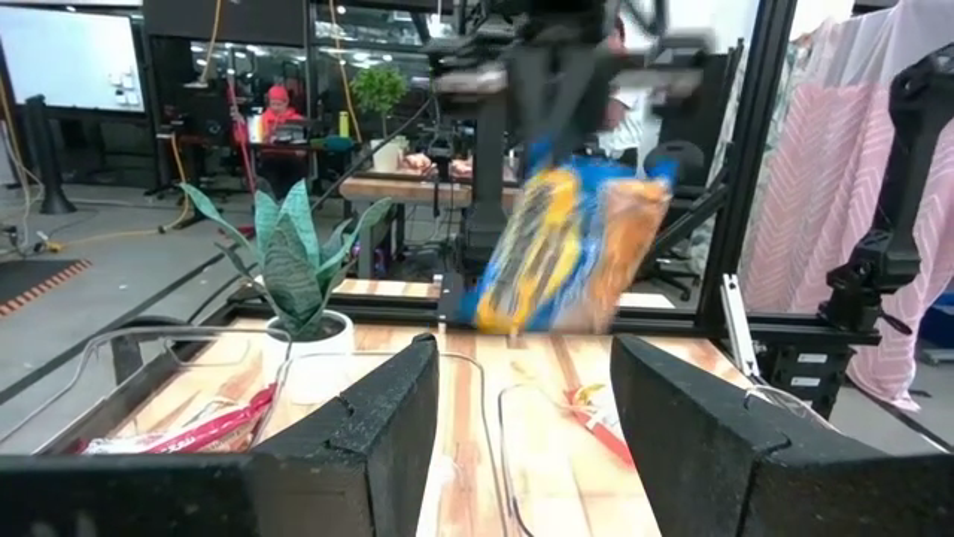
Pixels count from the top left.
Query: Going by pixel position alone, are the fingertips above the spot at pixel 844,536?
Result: Yes.
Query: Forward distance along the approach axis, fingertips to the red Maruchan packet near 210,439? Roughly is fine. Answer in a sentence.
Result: For the fingertips to be even with the red Maruchan packet near 210,439, the arm must advance 24 cm.
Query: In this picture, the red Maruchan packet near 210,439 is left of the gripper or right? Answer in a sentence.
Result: Relative to the end effector, the red Maruchan packet near 210,439 falls on the left.
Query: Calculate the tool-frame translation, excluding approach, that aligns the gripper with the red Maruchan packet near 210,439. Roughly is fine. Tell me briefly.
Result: It's 24 cm left and 22 cm down.
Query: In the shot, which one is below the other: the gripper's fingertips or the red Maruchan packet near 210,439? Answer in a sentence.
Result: The red Maruchan packet near 210,439 appears below the gripper's fingertips in the shot.
